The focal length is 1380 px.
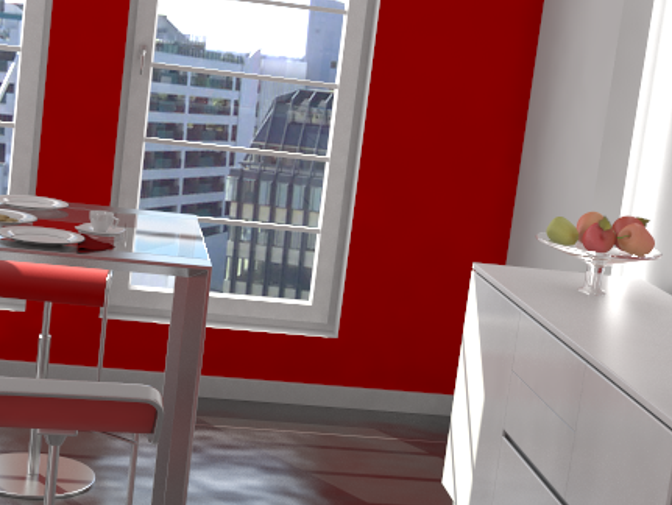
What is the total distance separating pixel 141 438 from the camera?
5188 millimetres

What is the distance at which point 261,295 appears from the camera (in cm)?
593

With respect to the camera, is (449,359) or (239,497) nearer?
(239,497)

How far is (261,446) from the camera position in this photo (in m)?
5.27

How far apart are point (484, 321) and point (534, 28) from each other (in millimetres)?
1771

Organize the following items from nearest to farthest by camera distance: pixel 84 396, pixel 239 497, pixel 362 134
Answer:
pixel 84 396 → pixel 239 497 → pixel 362 134

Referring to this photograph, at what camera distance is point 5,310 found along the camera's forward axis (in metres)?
5.65

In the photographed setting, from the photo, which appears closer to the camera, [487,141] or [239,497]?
[239,497]

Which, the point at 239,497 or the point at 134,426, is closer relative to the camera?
the point at 134,426

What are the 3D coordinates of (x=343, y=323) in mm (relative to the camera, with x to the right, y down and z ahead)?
(34, 301, 5875)

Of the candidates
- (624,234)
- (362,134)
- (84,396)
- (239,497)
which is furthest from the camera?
(362,134)

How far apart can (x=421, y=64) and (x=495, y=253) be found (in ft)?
2.85

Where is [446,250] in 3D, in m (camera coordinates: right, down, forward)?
(0.47, -0.01, 5.88)

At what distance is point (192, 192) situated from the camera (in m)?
5.80

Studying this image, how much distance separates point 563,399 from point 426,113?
2334mm

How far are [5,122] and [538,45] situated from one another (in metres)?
2.22

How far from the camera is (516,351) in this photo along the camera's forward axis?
4096mm

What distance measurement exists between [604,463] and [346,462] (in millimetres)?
1999

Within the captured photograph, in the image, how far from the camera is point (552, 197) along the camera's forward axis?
17.7 ft

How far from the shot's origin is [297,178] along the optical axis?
5.86 metres

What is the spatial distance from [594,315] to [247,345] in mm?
2155

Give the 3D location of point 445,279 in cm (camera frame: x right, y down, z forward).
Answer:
(47, 12, 591)

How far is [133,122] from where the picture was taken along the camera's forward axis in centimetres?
570
